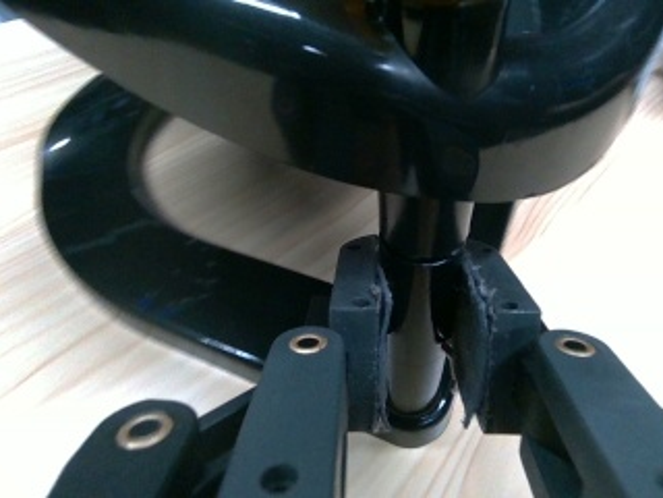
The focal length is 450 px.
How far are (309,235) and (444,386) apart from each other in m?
0.095

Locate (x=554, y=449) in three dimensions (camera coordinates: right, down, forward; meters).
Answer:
(0.032, 0.029, 0.063)

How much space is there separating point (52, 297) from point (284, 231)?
0.090 metres

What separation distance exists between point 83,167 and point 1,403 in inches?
4.29

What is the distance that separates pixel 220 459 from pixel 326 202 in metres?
0.148

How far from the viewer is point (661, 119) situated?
23.0 centimetres

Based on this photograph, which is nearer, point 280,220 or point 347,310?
point 347,310

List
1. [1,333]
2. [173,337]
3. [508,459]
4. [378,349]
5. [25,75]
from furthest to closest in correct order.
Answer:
[25,75] > [1,333] > [173,337] > [508,459] > [378,349]

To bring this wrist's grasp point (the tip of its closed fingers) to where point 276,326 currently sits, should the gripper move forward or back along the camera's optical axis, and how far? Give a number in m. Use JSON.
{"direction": "forward", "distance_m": 0.026}

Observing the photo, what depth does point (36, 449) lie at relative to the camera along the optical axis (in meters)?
0.139

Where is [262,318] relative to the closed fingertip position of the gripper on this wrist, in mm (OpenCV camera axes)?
(-41, 15, 30)

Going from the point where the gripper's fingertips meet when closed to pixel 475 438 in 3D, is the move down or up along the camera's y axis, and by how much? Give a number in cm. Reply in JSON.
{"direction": "down", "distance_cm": 4.8}

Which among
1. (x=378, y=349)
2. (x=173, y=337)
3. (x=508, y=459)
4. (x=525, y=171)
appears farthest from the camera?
(x=173, y=337)

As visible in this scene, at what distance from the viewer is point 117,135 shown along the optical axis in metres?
0.232

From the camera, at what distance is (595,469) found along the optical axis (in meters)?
0.048

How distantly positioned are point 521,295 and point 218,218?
15.1 cm

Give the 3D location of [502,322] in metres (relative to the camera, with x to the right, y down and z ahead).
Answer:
(0.028, 0.012, 0.071)

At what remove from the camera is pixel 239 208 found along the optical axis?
20.4 cm

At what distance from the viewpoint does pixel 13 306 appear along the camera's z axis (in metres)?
0.177

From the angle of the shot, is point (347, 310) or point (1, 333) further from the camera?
point (1, 333)

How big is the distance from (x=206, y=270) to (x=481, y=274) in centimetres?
11.1

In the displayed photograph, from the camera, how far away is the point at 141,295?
0.520 feet

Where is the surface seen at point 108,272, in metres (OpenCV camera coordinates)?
(-0.081, 0.009, 0.171)

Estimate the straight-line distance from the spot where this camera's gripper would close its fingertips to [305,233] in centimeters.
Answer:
8.6

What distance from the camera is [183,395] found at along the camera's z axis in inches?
5.52

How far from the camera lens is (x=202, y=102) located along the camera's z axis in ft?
0.207

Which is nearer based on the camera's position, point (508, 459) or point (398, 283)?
point (398, 283)
